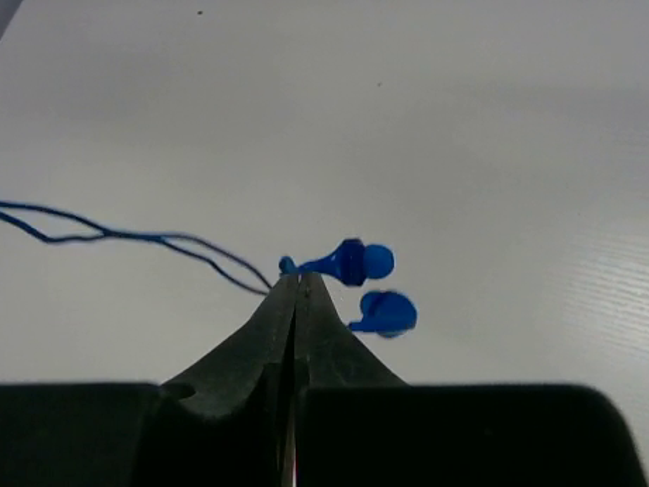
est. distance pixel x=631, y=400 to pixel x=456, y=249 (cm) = 11.5
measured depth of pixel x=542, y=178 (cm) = 32.0
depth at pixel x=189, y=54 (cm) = 48.0
